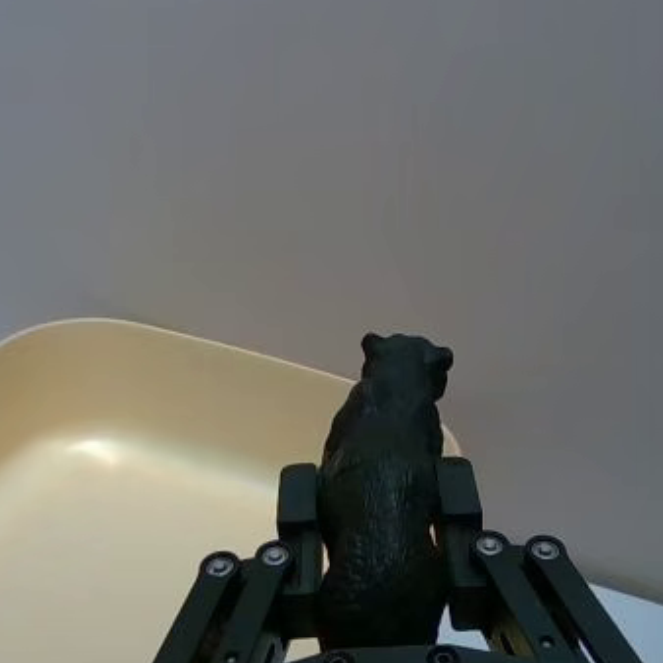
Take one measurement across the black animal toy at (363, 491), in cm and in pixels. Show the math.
Physical size: about 2.5 cm
Opposite edges: (318, 491), (438, 493)
Apparent size = sqrt((438 - 318)^2 + (493 - 491)^2) = 120 px
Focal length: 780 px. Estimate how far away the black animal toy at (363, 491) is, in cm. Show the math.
Depth = focal length * physical size / apparent size = 780 * 2.5 / 120 = 16.2 cm
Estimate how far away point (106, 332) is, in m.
0.425
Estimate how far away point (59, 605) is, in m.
0.356
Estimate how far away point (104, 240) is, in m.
0.411
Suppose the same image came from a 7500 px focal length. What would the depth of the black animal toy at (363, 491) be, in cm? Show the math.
Depth = focal length * physical size / apparent size = 7500 * 2.5 / 120 = 156.2 cm
